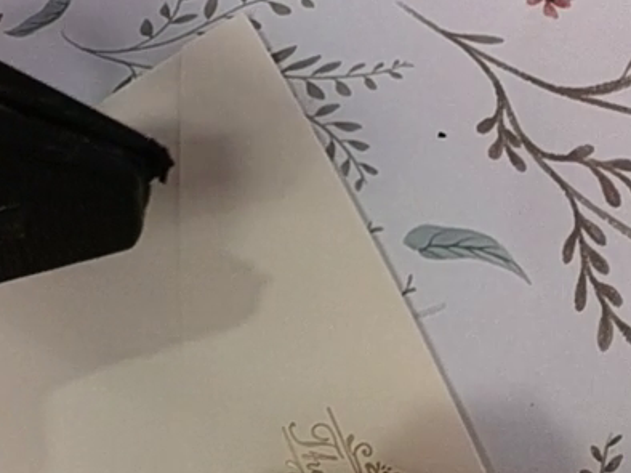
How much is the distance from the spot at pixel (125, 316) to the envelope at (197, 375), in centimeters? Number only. 2.2
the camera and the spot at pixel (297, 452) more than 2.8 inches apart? Yes
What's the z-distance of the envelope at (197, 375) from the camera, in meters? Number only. 0.107
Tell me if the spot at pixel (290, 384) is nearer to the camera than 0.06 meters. No
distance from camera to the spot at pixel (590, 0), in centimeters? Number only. 11.0
